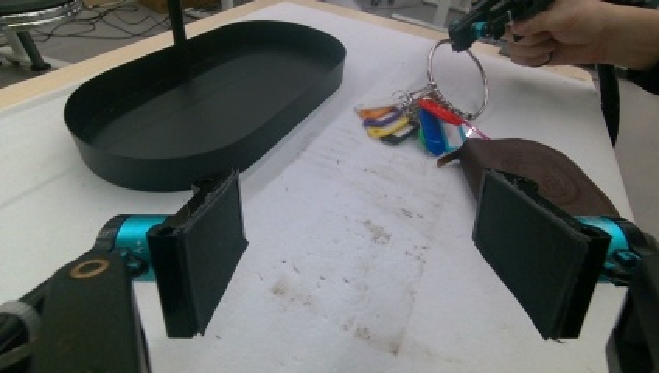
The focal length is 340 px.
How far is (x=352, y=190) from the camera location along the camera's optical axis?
0.255 meters

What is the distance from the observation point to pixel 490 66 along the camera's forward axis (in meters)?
0.471

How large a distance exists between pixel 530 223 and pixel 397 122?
0.260 m

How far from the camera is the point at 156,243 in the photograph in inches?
2.67

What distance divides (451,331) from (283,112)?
0.198 meters

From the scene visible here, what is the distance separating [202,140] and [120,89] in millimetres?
98

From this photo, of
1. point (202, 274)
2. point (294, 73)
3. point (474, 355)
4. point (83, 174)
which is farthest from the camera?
point (294, 73)

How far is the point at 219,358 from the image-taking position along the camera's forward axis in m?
0.160

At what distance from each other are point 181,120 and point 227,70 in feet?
0.346

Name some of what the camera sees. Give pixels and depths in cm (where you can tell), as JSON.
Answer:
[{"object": "ring", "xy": [457, 76]}, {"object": "tags", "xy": [412, 123], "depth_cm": 32.4}]

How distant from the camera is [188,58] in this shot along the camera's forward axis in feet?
1.156

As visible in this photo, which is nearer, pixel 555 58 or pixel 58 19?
pixel 555 58

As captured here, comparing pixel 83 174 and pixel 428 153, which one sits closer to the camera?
pixel 83 174

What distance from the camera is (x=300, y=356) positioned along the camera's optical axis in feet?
0.541

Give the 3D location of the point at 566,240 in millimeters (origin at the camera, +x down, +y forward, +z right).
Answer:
(11, 69, 49)

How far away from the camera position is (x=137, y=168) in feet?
0.723

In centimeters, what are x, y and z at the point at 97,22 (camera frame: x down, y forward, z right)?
(-96.7, 197.0, -137.1)

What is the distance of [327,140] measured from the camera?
29.8 cm
